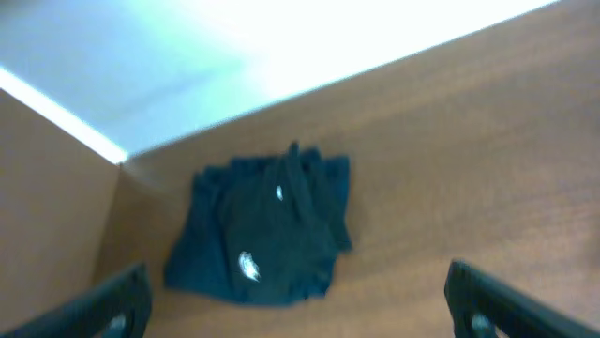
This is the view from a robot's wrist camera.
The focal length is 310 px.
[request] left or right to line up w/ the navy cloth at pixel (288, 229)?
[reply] Left
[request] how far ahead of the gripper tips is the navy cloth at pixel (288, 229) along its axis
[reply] ~10.6 inches
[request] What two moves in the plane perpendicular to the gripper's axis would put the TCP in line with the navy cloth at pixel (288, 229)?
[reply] Left: 0.7 inches / down: 7.3 inches
